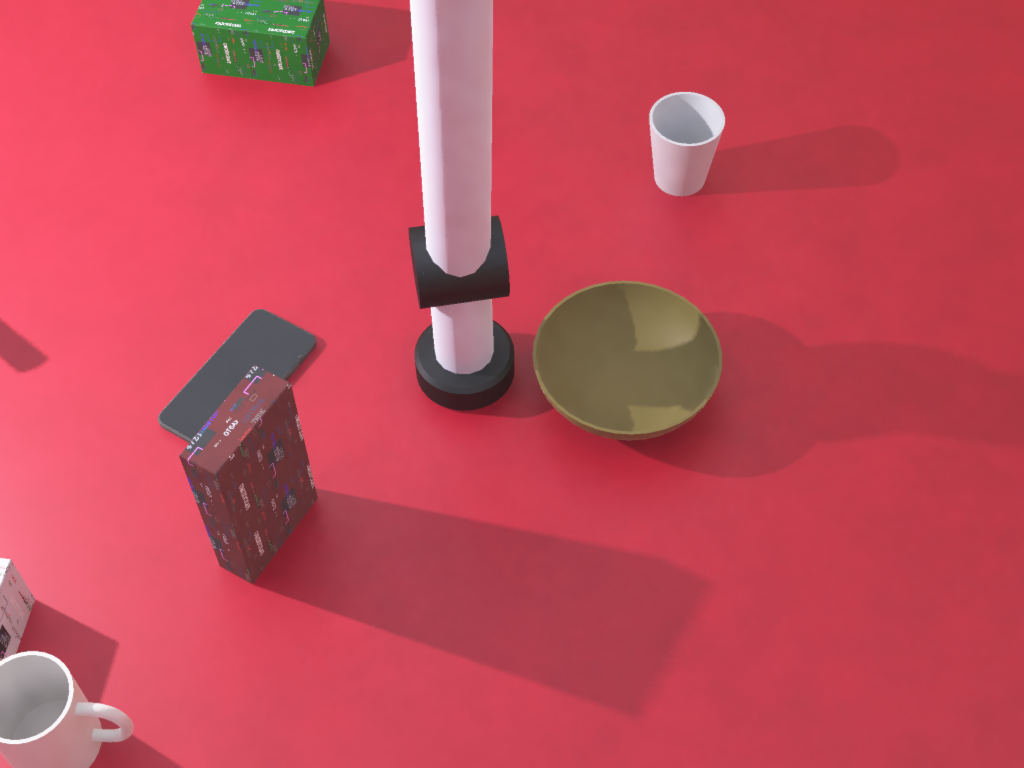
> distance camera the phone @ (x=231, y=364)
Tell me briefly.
Looks like 1.38 meters.
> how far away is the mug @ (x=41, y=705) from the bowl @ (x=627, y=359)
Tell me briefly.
Around 0.60 meters, point to point.
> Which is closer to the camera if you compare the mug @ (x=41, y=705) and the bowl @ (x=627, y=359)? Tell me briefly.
I'd say the mug.
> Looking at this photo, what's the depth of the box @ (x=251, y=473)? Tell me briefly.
1.16 meters, roughly.
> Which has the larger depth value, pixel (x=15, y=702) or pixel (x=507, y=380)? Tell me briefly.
Pixel (x=507, y=380) is the more distant one.
